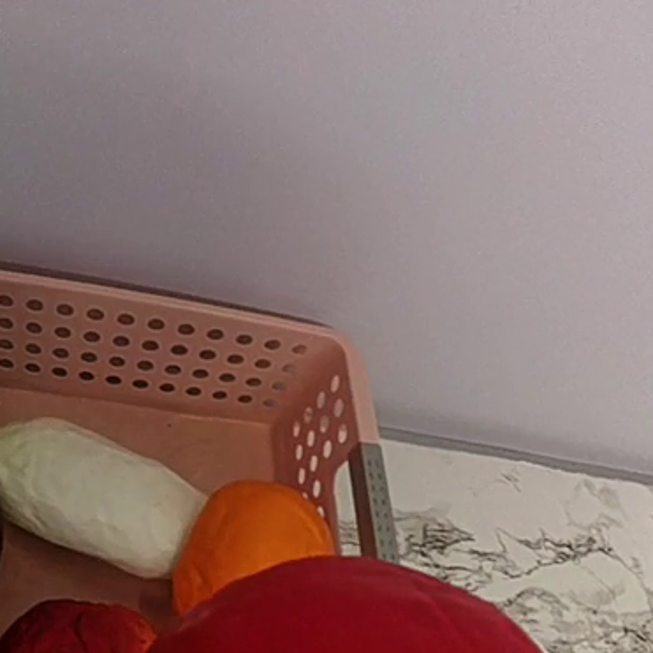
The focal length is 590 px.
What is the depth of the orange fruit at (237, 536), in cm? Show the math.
True size ≈ 6.1 cm
Endpoints: (178, 560), (313, 506)
Size in the image = √((313 - 178)² + (560 - 506)²) = 145 px
Distance from the camera = focal length · true size / size in the image = 590 · 6.1 / 145 = 24.8 cm
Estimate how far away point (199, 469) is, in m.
0.318
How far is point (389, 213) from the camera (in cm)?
26.6
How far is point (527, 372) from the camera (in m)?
0.376
